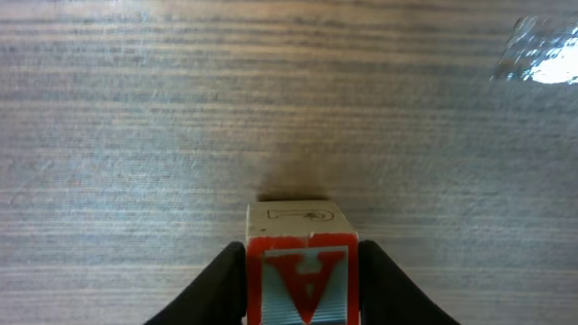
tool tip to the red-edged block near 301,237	0.016 m
